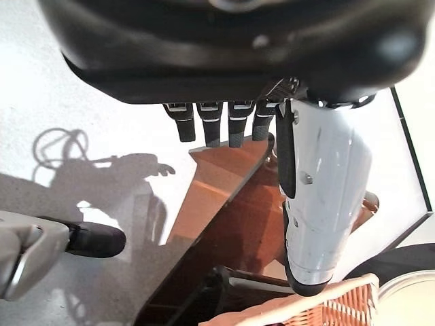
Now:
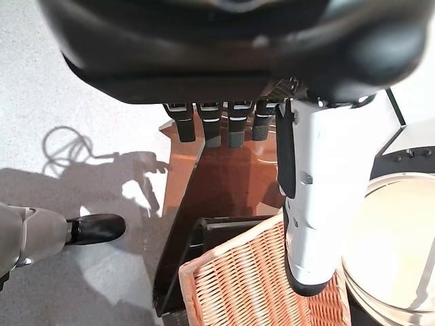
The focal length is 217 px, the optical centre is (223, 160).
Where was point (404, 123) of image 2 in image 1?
[430, 209]
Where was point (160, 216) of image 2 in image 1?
[163, 243]
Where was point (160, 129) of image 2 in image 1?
[190, 152]
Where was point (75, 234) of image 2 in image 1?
[72, 240]
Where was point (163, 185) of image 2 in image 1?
[175, 209]
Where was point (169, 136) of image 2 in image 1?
[196, 161]
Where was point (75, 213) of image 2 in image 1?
[79, 216]
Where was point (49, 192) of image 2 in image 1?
[61, 187]
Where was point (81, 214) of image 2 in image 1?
[85, 219]
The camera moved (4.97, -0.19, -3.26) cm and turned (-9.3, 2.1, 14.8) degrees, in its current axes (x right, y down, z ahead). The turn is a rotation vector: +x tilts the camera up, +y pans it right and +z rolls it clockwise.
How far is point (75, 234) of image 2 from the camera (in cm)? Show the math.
Same point in image 1: (72, 240)
Lens distortion: small
Corrected for the turn = (72, 240) rotated by (9.3, -2.1, -14.8) degrees = (90, 239)
Parallax in x = 90 - 75 = 15 px
Pixels from centre = 90 - 223 = -133 px
Depth = (focal length × move right - pixels from centre × move ahead) / parallax = (217 × 4.97 - (-133) × (-3.26)) / 15 = (1078.49 - 433.58) / 15 = 644.91 / 15 = 43.0 cm
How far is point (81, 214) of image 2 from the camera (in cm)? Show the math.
Same point in image 1: (85, 219)
Lens distortion: small
Corrected for the turn = (85, 219) rotated by (9.3, -2.1, -14.8) degrees = (95, 217)
Parallax in x = 95 - 81 = 14 px
Pixels from centre = 95 - 223 = -128 px
Depth = (focal length × move right - pixels from centre × move ahead) / parallax = (217 × 4.97 - (-128) × (-3.26)) / 14 = (1078.49 - 417.28) / 14 = 661.21 / 14 = 47.2 cm
